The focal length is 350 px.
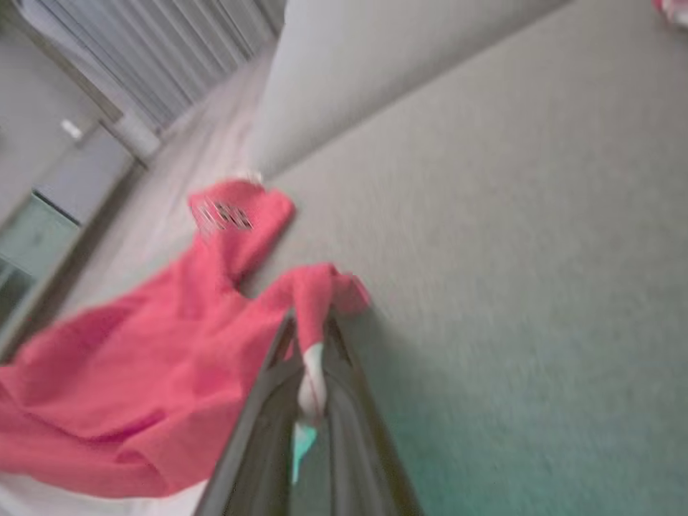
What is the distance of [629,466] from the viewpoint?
0.370ft

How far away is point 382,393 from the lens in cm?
16.3

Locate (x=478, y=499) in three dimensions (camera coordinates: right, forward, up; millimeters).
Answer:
(49, 125, -87)

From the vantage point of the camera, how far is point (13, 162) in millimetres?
2065

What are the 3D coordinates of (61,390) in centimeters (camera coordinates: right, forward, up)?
(-17.8, 19.7, -8.4)

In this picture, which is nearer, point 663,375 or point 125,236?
point 663,375

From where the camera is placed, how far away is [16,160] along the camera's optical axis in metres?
2.086

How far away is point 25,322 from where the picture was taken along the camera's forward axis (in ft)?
5.424

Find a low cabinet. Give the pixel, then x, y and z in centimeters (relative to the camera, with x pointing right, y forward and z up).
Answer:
(6, 273), at (-179.9, 166.9, -7.3)

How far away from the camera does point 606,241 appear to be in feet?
0.524

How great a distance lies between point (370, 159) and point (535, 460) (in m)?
0.235

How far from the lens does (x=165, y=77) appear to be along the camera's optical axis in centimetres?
336.5

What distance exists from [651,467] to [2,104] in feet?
10.919

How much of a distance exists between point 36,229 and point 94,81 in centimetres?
175.5

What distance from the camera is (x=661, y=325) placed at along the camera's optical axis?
0.132 m

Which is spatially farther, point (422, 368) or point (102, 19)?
point (102, 19)

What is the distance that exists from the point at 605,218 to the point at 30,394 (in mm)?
318

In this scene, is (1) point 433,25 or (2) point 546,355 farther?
(1) point 433,25
